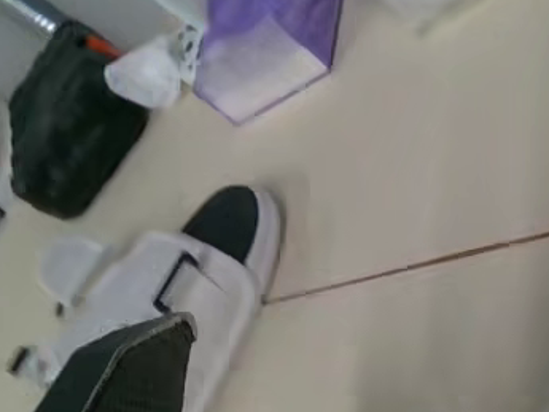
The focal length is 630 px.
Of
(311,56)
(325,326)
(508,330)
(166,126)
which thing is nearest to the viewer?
(508,330)

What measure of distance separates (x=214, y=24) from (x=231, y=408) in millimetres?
239

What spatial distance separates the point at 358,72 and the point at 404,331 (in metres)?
0.182

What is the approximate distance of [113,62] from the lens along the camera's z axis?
1.891ft

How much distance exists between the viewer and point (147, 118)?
0.605m

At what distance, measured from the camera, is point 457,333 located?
229 mm

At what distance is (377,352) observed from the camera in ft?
0.838

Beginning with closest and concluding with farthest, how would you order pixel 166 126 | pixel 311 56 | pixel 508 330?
pixel 508 330
pixel 311 56
pixel 166 126

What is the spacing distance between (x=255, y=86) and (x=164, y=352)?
0.346 meters

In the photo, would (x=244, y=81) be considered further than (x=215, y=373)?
Yes

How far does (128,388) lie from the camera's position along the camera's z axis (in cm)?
7.7

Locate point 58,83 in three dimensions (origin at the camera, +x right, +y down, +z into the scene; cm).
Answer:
(-19.8, -11.1, 62.1)

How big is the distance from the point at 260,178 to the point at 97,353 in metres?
0.326

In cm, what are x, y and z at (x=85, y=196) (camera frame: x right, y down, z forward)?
(-16.8, -0.6, 58.8)

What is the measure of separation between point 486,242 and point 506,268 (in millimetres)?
17

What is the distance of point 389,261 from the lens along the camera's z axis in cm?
27.9

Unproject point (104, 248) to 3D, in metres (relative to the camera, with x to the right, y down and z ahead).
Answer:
(-0.112, 0.030, 0.432)

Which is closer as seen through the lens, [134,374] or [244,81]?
[134,374]

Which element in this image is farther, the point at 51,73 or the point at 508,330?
the point at 51,73

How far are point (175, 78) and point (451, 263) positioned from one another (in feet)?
1.221

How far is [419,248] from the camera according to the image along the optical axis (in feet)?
0.878

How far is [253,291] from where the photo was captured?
323 millimetres

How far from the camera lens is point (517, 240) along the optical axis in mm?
232
